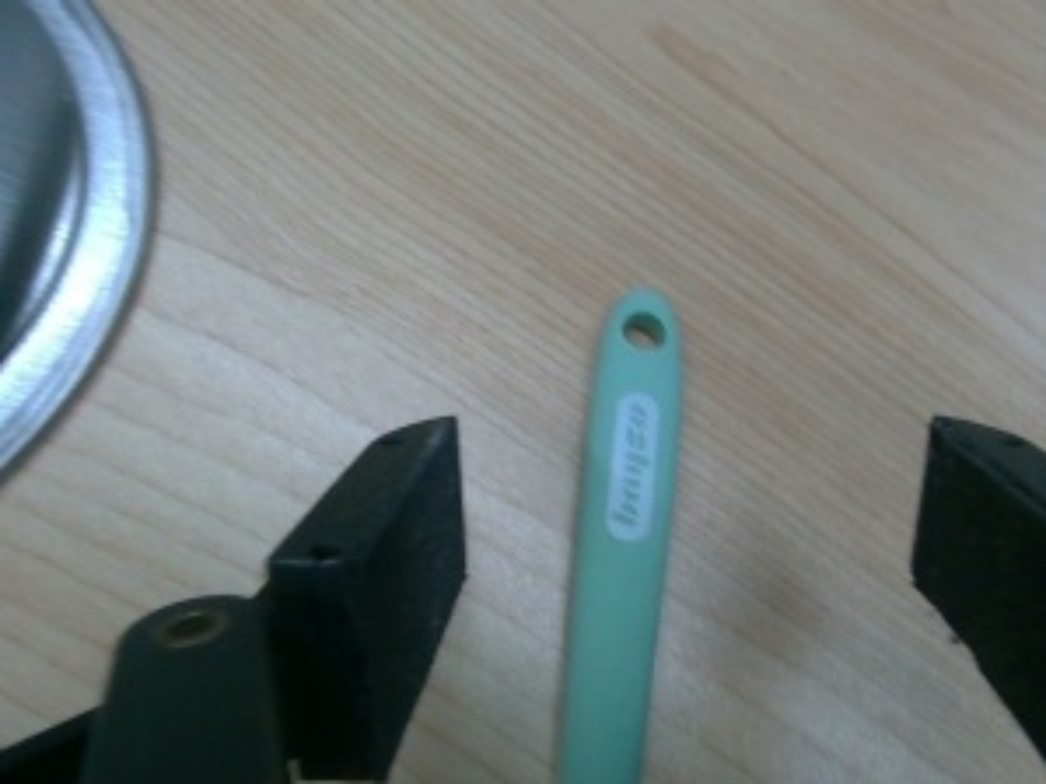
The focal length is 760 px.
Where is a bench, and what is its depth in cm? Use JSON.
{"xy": [977, 211], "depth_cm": 16.2}
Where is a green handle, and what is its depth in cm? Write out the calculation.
Pixel: (624, 579)
Edge pixels: (571, 562), (665, 570)
Size in pixels = √((665 − 571)² + (570 − 562)²) = 94 px
Real size ≈ 1.5 cm
Distance from the camera = focal length × real size ÷ size in pixels = 760 × 1.5 ÷ 94 = 12.1 cm
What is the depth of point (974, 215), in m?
0.16
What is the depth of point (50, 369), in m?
0.11
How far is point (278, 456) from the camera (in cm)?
11.8
